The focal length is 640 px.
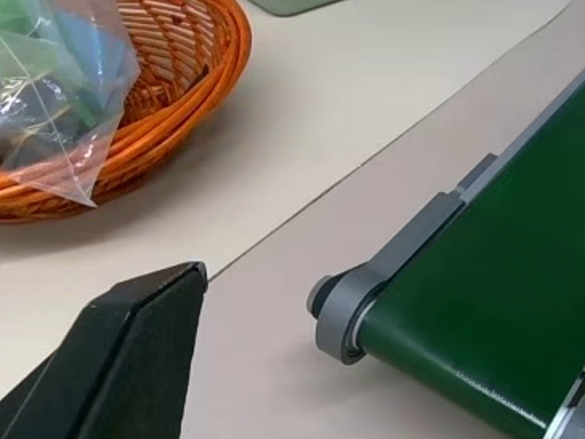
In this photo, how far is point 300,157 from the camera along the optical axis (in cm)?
42.3

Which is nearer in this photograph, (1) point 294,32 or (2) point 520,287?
(2) point 520,287

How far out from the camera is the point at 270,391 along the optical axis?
282mm

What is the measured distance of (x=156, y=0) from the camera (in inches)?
19.08

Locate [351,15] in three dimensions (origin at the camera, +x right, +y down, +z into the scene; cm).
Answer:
(5.6, -19.0, 59.2)

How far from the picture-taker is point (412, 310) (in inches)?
9.35

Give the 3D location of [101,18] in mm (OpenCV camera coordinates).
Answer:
(-104, -111, 365)

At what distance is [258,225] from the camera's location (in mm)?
373

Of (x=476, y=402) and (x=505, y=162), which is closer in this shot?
(x=476, y=402)

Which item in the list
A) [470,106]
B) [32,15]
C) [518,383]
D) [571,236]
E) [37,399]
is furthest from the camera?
[470,106]

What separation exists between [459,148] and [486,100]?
0.230 feet

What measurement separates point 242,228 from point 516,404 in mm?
206

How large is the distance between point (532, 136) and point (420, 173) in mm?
96

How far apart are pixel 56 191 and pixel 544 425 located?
0.252 meters

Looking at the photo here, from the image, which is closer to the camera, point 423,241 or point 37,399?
point 37,399

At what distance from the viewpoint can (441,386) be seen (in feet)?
0.715

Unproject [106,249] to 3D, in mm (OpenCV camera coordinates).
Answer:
(-102, 17, 363)

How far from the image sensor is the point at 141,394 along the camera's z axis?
75mm

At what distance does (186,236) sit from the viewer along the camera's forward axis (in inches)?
14.48

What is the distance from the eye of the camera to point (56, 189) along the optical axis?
1.077 ft

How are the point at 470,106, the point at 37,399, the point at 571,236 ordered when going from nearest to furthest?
the point at 37,399, the point at 571,236, the point at 470,106

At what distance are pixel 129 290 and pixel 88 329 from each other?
1.1 centimetres

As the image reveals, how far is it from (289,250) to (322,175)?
0.073 metres
